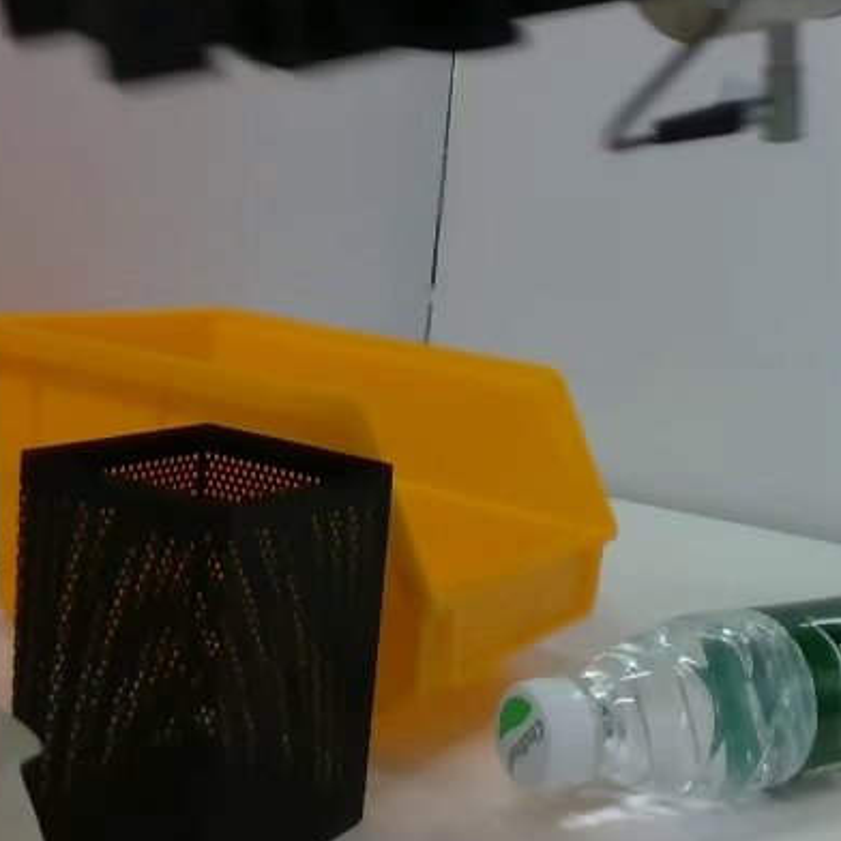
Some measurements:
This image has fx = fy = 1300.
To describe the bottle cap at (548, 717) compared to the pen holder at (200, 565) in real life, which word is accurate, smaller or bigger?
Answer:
Smaller.
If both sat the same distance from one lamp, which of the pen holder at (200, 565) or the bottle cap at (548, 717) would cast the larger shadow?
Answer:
The pen holder.
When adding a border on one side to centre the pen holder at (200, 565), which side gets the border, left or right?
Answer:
Left.
